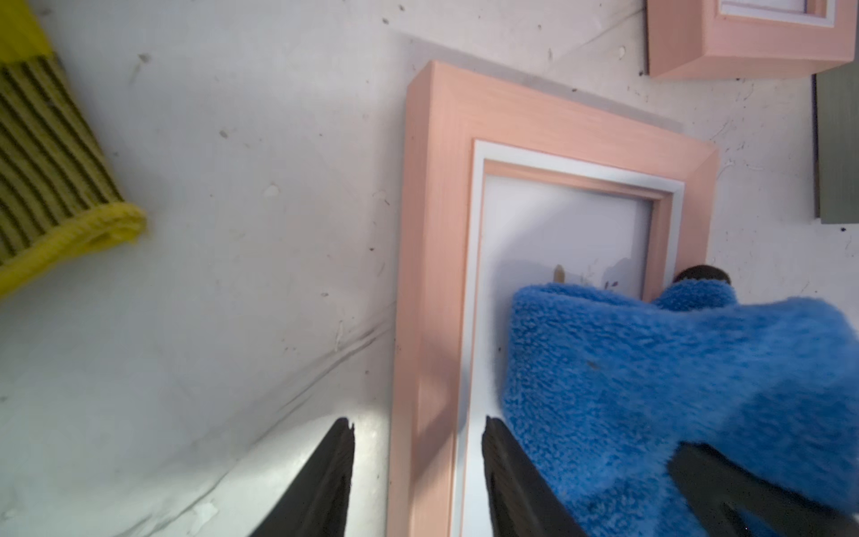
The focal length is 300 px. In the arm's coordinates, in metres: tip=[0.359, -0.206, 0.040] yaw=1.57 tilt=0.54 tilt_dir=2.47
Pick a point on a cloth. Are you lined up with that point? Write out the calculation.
Cloth: at (652, 394)
Going straight down, the gripper lands at: (418, 423)
Error right in the image: about 0.069 m
Error up in the image: about 0.011 m
Image right, in the arm's axes = (cos(yaw), sin(yaw)) = (cos(1.57), sin(1.57)) = (0.001, 1.000)
Image up, in the arm's axes = (-sin(yaw), cos(yaw)) = (-1.000, 0.001)
Move = error right * image right + error up * image up = 0.069 * (0.001, 1.000) + 0.011 * (-1.000, 0.001) = (-0.011, 0.069) m
Goal = tip + move = (0.359, -0.206) + (-0.011, 0.069) = (0.348, -0.137) m
Length of the move = sqrt((-0.011)^2 + 0.069^2) = 0.070 m
Lined up (within 0.02 m)? 0.070 >= 0.02, so no
